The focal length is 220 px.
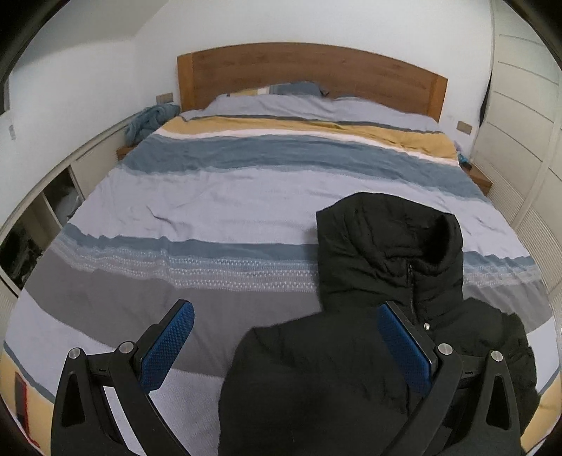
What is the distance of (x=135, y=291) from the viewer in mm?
317

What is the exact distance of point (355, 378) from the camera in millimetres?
210

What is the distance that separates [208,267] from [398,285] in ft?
1.051

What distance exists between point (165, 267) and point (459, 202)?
0.884 metres

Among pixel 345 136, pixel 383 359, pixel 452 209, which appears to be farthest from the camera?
pixel 345 136

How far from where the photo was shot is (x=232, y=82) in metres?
1.111

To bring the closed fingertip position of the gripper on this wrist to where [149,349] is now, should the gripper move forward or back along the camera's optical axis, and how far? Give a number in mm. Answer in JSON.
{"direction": "back", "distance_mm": 68}

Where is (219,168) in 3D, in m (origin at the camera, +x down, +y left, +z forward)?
(-0.221, 0.206, 0.630)

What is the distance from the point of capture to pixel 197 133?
2.900 ft

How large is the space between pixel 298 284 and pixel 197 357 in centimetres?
20.0

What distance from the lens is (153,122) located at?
3.500ft

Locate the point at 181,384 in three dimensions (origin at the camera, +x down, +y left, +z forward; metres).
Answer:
(0.204, 0.144, 0.225)

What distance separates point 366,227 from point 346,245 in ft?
0.153

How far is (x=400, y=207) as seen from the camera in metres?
0.403

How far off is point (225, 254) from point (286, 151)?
48.4cm

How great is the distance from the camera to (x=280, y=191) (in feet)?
1.781

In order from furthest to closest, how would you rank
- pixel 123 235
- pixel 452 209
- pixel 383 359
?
pixel 452 209
pixel 123 235
pixel 383 359

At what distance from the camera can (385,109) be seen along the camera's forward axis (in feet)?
3.196

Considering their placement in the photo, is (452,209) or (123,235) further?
(452,209)

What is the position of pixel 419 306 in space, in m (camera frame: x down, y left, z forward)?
(0.106, -0.210, 0.279)

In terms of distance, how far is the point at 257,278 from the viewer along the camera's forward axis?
1.183 ft

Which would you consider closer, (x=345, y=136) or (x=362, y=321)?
(x=362, y=321)

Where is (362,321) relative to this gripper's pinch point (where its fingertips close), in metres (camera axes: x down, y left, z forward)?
(0.075, -0.103, 0.129)

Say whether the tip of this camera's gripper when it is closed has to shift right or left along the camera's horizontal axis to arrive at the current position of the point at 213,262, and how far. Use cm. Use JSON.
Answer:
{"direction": "left", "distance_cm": 13.1}

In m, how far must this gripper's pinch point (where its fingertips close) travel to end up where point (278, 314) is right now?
0.202

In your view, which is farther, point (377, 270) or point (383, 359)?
point (377, 270)
